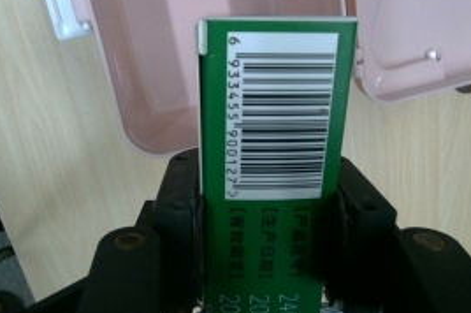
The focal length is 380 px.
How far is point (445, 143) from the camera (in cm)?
43.1
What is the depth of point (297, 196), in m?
0.08
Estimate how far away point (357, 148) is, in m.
0.42
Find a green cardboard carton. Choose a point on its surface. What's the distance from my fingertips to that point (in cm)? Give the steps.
Where the fingertips would meet: at (252, 178), depth ≈ 11.2 cm
Green cardboard carton: at (273, 176), depth ≈ 8.1 cm
Ahead = object depth - fingertip depth = 8.1 - 11.2 = -3.1 cm
Right of the fingertips ≈ 0.2 cm
Down from the fingertips ≈ -0.2 cm
Distance = √(ahead² + right² + down²) = √((-3.1)² + 0.2² + (-0.2)²) = 3.1 cm
